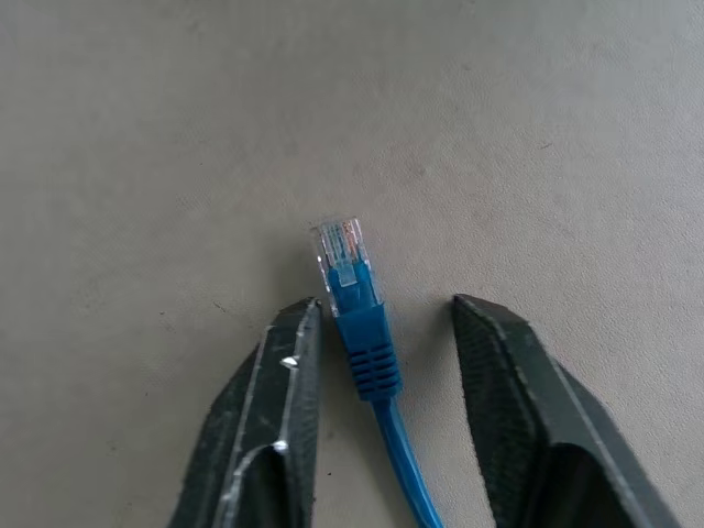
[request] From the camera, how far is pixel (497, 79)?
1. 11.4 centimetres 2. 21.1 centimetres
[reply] 1
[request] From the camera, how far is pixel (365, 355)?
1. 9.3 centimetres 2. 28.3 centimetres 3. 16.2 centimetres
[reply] 1
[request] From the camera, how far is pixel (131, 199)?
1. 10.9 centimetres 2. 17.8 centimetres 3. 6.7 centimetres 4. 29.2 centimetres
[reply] 1
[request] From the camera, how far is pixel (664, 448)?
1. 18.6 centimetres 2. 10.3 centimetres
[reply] 2
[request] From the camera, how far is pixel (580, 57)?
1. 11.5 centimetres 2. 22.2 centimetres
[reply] 1
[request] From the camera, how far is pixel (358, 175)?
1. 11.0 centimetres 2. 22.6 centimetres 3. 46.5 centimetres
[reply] 1
